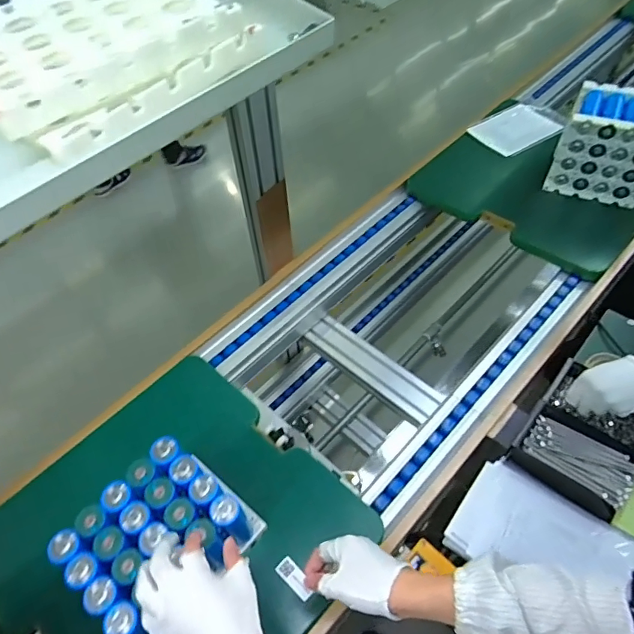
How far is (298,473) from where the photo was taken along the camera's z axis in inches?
30.67

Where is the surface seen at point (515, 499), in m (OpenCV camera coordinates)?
(0.320, 0.302, 0.753)

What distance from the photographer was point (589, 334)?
0.998 metres

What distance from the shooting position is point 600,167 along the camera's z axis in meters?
1.152

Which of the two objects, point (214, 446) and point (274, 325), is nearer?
point (214, 446)

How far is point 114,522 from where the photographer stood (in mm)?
579

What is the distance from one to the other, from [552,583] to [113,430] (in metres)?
0.759

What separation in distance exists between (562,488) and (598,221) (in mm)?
733

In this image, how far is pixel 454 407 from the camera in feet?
2.833

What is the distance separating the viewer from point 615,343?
37.38 inches

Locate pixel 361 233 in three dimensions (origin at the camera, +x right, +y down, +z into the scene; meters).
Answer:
(0.105, -0.201, 1.185)

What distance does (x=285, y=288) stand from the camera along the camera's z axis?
1.049 m

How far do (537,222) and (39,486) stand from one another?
4.186 feet

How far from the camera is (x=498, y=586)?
430mm

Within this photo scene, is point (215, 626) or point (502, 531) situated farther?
point (502, 531)

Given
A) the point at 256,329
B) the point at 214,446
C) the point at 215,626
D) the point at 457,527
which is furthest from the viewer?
the point at 256,329

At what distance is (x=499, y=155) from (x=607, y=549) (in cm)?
100.5

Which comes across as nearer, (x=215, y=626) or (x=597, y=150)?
(x=215, y=626)

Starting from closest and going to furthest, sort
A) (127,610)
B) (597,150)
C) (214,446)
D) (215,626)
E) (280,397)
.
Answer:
(215,626) → (127,610) → (214,446) → (597,150) → (280,397)

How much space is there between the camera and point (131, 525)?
57.6 centimetres

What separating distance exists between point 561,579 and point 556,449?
0.355 m

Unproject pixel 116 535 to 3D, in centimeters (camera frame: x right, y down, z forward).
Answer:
(-26.3, 28.8, 56.9)

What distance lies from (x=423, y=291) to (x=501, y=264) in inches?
15.33
